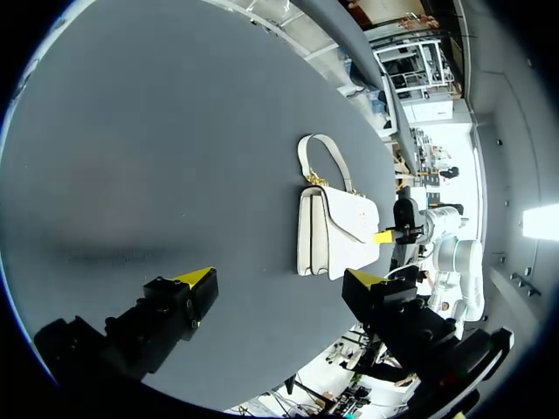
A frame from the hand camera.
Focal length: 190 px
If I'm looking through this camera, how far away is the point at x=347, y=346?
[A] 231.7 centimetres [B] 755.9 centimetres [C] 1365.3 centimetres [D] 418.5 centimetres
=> [A] 231.7 centimetres
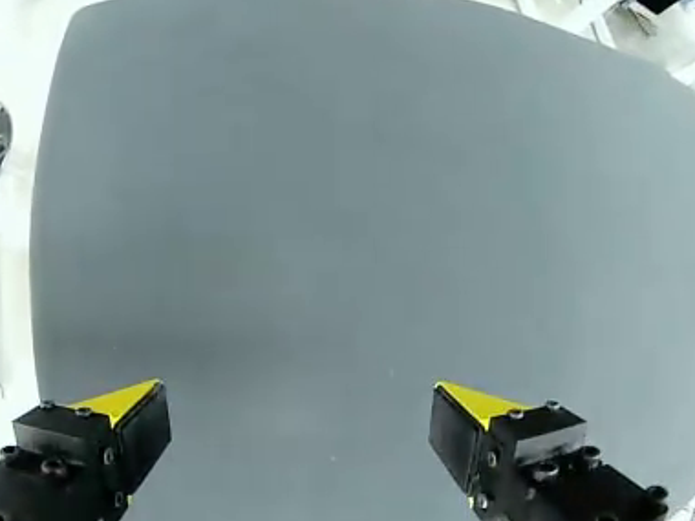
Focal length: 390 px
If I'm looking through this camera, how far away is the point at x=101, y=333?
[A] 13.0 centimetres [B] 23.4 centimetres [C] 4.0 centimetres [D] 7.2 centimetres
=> [B] 23.4 centimetres
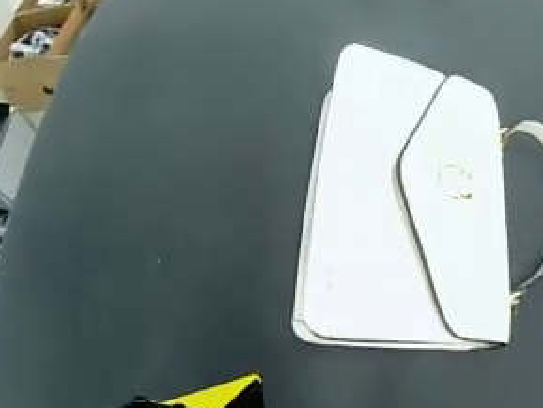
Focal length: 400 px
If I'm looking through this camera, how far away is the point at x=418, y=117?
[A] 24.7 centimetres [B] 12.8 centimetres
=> [A] 24.7 centimetres
